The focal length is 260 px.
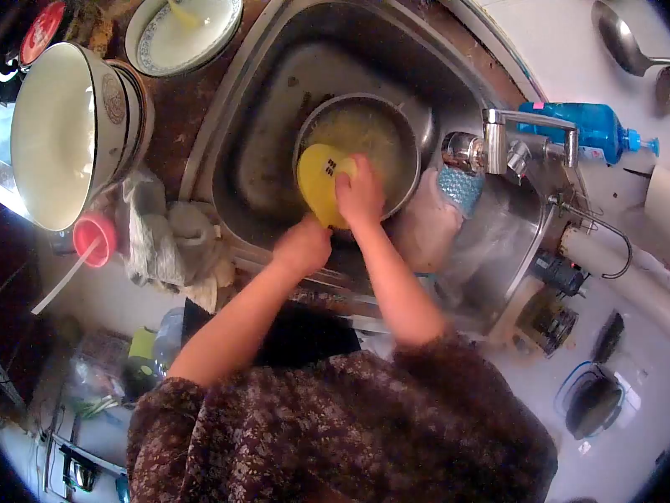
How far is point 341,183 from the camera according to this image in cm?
37.1

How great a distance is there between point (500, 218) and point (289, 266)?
55.9 cm

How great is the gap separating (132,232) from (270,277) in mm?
169

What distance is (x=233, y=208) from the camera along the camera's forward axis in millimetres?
436

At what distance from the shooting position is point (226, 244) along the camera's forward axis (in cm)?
30.1

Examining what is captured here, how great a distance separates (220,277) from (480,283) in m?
0.609

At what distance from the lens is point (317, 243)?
335 millimetres

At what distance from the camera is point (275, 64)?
362mm

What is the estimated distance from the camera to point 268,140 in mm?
424

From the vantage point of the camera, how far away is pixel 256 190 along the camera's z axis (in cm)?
45.0

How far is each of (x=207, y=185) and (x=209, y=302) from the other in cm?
14.6

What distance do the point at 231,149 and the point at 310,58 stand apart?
0.228 meters

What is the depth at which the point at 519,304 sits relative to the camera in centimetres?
56.2

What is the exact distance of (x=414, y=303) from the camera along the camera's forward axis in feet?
1.097

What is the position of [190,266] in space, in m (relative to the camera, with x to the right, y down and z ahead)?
(-0.169, 0.020, 0.270)

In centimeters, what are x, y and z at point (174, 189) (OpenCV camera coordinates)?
(-18.9, -7.1, 25.4)

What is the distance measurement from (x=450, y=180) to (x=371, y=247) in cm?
19.6

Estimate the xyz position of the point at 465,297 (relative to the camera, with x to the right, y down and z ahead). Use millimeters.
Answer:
(344, 126, 614)
